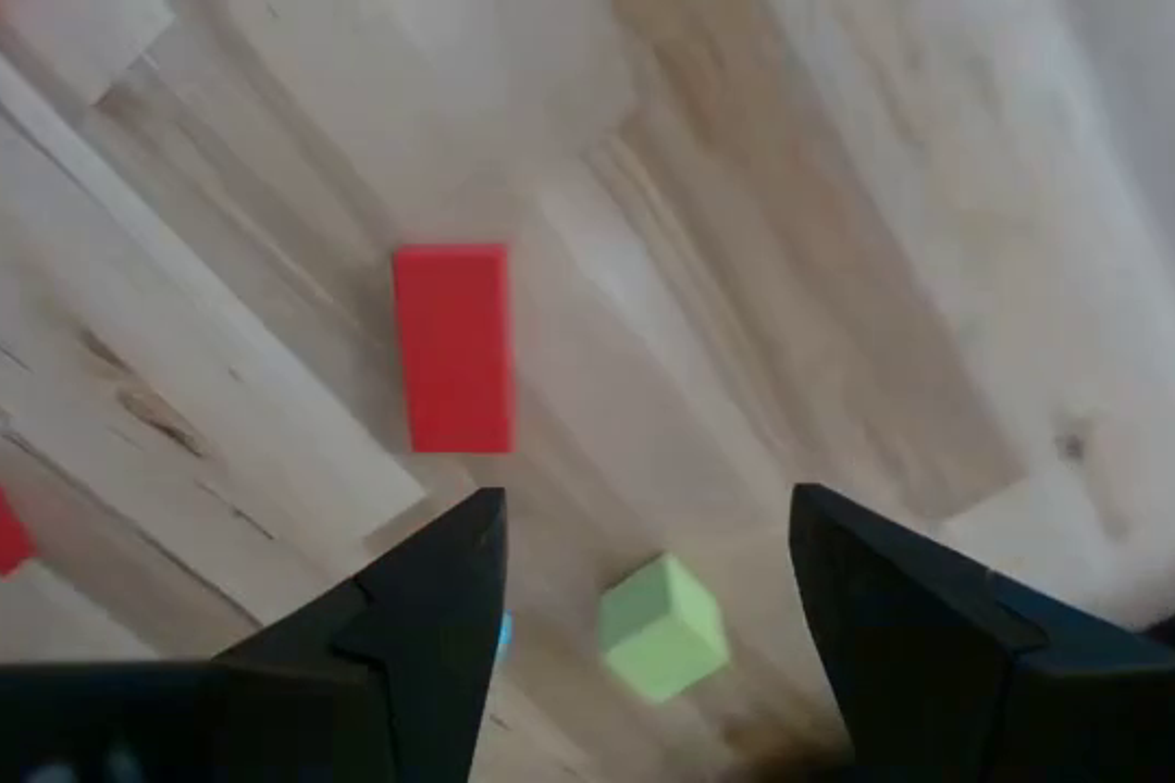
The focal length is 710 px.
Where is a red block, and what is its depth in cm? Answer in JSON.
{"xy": [449, 275], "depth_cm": 19.3}
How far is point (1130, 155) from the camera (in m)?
0.190
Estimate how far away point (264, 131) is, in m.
0.188
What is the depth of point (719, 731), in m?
0.278
